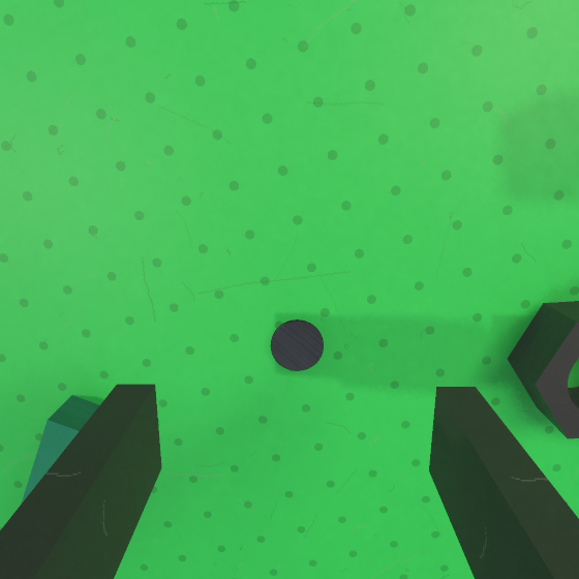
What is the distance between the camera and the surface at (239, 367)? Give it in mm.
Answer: Roughly 168 mm
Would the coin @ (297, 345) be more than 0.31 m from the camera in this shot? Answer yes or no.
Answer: No
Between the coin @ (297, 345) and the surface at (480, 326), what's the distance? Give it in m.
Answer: Roughly 0.062 m
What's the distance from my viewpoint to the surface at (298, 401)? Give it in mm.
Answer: Roughly 170 mm
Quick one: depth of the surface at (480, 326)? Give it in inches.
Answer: Roughly 6.4 in
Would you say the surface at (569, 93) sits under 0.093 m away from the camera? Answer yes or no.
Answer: No
